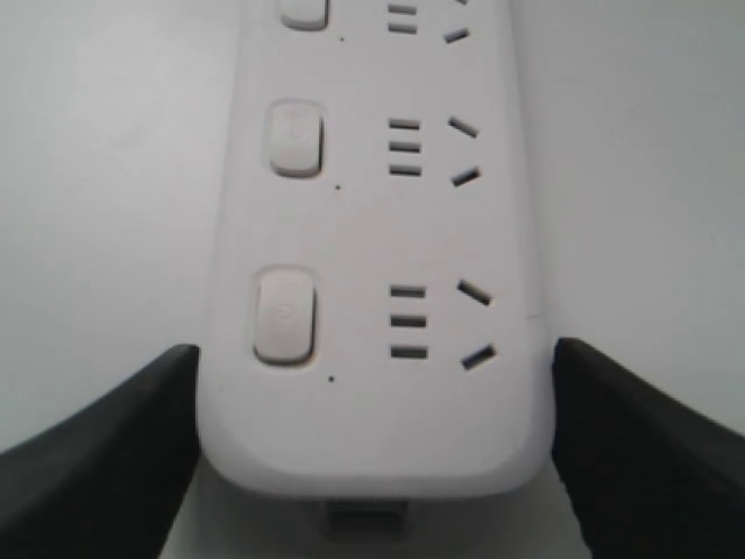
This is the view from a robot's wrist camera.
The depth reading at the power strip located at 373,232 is 0.119 metres.
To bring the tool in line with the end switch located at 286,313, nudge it left.
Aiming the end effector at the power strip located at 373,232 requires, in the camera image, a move up.
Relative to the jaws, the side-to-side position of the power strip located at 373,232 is 0.001 metres left.
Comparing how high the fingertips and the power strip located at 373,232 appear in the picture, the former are lower.
